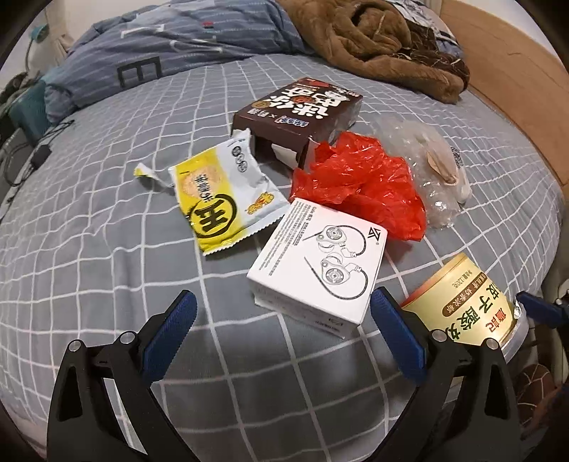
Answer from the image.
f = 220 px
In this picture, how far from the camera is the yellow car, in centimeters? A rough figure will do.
I'd need a view that shows the yellow car, and this one doesn't.
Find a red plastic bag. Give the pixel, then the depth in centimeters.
(x=359, y=186), 14 cm
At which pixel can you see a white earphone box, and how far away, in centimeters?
(x=318, y=269), 12 cm
